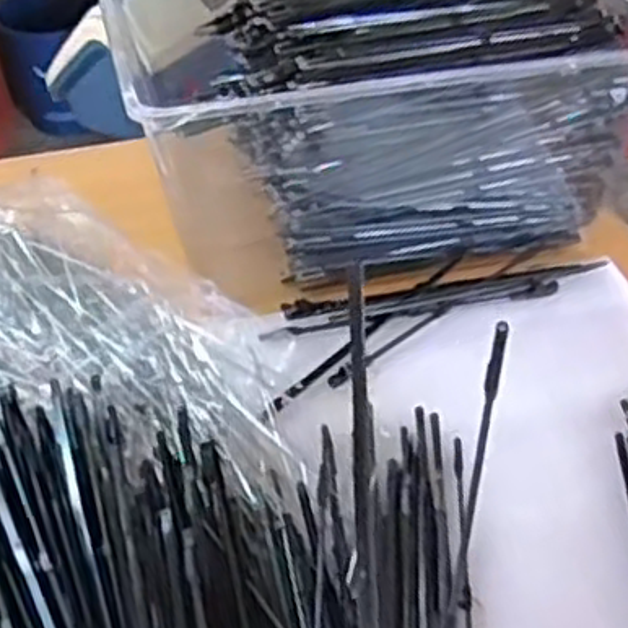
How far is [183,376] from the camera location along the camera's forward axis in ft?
1.68

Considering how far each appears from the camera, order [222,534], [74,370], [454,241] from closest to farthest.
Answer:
[222,534] → [74,370] → [454,241]

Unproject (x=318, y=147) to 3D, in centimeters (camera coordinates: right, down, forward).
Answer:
(0.3, -9.1, 54.4)

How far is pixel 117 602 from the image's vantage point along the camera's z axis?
0.38 metres

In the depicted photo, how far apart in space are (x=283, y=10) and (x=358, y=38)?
0.08 m

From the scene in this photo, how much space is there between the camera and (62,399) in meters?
0.47

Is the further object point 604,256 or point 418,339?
point 604,256

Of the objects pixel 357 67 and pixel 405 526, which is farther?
pixel 357 67

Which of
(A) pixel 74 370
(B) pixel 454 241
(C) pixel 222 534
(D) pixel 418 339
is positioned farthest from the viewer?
(B) pixel 454 241

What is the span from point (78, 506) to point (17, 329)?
5.53 inches

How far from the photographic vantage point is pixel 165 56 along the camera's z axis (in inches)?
35.85

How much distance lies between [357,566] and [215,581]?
0.207 ft

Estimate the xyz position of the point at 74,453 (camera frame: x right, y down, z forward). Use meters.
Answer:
(-0.107, 0.062, 0.445)

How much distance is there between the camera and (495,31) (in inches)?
22.58

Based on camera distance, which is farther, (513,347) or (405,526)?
(513,347)

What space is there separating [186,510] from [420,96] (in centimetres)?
25.5

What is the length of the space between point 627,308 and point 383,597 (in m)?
0.24

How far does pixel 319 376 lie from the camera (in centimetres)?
52.1

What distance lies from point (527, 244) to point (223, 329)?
0.21 meters

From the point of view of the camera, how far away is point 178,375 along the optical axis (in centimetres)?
51.3

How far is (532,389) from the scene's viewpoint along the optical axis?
519mm

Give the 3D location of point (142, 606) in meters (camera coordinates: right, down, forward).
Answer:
(-0.066, 0.113, 0.382)

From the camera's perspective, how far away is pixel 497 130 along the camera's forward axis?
550 millimetres
